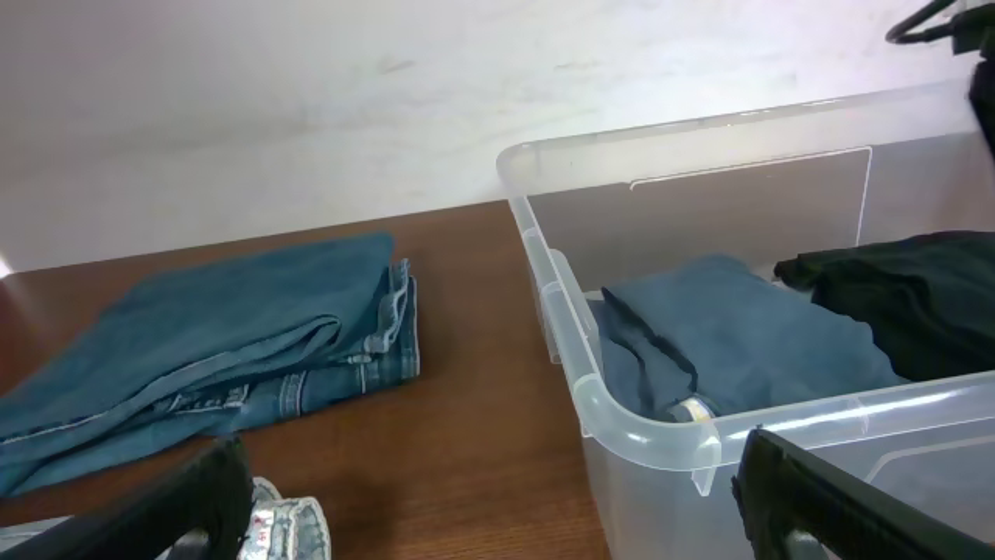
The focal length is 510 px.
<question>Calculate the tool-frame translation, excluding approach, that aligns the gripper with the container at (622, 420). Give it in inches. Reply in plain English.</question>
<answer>Aligning the claw with the container at (622, 420) in the gripper's own frame takes 1.5 inches to the right and 1.2 inches down.</answer>
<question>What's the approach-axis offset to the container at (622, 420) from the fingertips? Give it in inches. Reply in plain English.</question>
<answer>Only counting the approach direction, the container at (622, 420) is forward of the fingertip plane by 1.8 inches.</answer>
